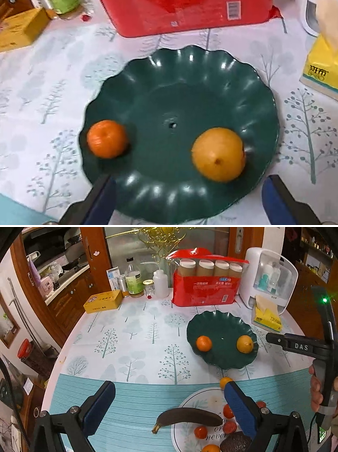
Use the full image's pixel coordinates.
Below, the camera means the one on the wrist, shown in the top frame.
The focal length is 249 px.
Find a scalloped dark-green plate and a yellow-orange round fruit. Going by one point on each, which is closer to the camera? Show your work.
Scalloped dark-green plate: at (179, 186), depth ~ 25.8 cm
Yellow-orange round fruit: at (219, 153), depth ~ 22.5 cm
Compare the depths: 22.5 < 25.8
Answer: yellow-orange round fruit
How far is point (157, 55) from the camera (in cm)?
35.1
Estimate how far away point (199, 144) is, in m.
0.238
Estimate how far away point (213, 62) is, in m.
0.332
